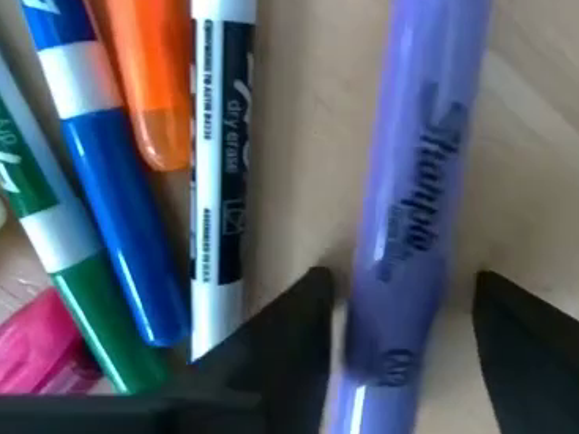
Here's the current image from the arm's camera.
how far between the spot at pixel (332, 92) and the purple marker near (418, 204)
Measure in inches.

The distance separating the spot at pixel (332, 92) and the purple marker near (418, 204) is roughly 0.9 inches.

Tell me by how much the spot at pixel (275, 270) is farther from the camera than the spot at pixel (434, 101). Measure in inches.

The front-to-back separation from the spot at pixel (434, 101) back to the spot at pixel (275, 270) is 0.9 inches.

Estimate the distance between the camera and the purple marker near (418, 204). Measure in inches.

The estimated depth of the purple marker near (418, 204) from the camera is 2.9 inches.

What distance separates the spot at pixel (213, 33) from the camera (inches)?

The depth of the spot at pixel (213, 33) is 3.1 inches.

what depth is the spot at pixel (19, 338) at
Measure in inches.

From the look of it, the spot at pixel (19, 338) is 3.9 inches from the camera.

